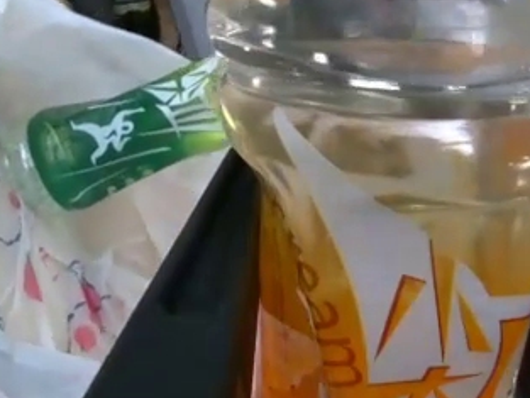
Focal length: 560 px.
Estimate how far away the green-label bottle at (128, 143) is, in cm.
37.3
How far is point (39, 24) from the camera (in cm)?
32.9
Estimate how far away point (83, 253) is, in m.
0.403
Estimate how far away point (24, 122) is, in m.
0.363
